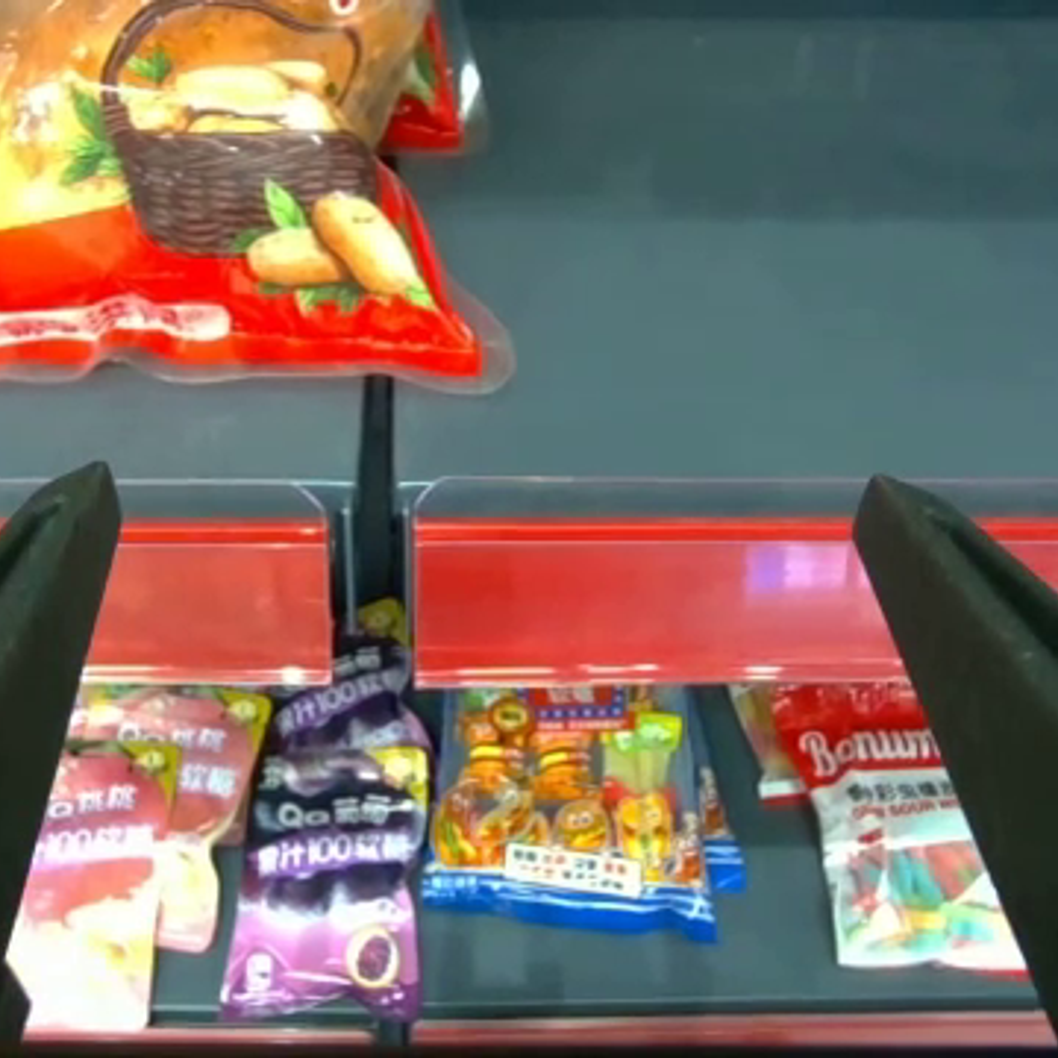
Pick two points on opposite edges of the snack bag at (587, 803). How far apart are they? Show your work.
Real span ≈ 15.6 cm
Edges: (441, 787), (701, 816)
Span in pixels = √((701 - 441)² + (816 - 787)²) = 262 px
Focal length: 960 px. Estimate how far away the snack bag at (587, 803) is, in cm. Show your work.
Distance = focal length × real span / span in pixels = 960 × 15.6 / 262 = 57.2 cm
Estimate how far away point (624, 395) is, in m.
0.246
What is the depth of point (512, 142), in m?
0.342
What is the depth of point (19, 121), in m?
0.237
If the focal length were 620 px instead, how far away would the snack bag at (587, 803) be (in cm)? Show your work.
Distance = focal length × real span / span in pixels = 620 × 15.6 / 262 = 36.9 cm
